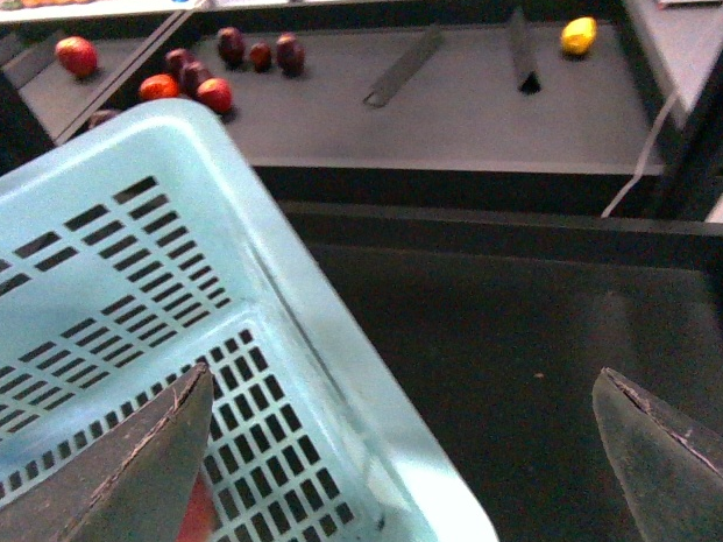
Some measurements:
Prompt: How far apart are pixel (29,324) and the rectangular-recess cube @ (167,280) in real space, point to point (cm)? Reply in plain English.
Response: I can't see the rectangular-recess cube here.

